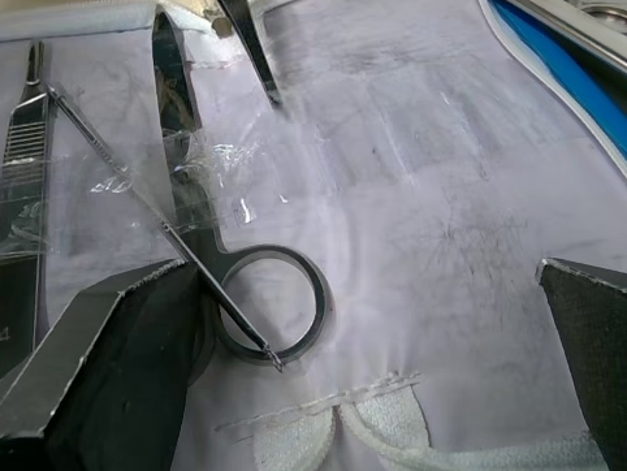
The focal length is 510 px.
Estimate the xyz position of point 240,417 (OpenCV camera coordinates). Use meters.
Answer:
(-0.013, 0.032, 0.089)

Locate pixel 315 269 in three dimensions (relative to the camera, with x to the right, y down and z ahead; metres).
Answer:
(0.000, 0.007, 0.106)

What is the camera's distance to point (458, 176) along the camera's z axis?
0.114m

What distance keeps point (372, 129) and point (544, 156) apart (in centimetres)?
4.0

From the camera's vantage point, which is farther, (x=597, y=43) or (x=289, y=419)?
(x=597, y=43)

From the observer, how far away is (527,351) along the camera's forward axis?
92 millimetres

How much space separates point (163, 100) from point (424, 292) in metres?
0.085

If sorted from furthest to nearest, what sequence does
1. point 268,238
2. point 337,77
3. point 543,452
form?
point 337,77 → point 268,238 → point 543,452

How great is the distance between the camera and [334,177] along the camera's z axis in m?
0.116

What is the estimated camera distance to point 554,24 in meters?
0.144

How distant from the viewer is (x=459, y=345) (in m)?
0.093

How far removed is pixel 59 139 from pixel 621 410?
130 millimetres

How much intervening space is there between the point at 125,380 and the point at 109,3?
0.438 feet

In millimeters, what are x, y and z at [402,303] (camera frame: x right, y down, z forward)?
(17, 13, 99)

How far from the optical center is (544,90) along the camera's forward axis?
0.128 metres

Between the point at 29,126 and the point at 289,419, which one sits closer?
the point at 289,419

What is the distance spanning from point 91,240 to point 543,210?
9.7 centimetres

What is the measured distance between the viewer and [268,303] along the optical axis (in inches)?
4.02

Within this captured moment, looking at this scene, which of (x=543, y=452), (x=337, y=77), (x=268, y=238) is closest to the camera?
(x=543, y=452)

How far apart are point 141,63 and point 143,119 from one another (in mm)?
24

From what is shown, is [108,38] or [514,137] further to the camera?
[108,38]

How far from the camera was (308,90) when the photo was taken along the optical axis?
0.436 ft

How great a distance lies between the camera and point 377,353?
0.309 ft
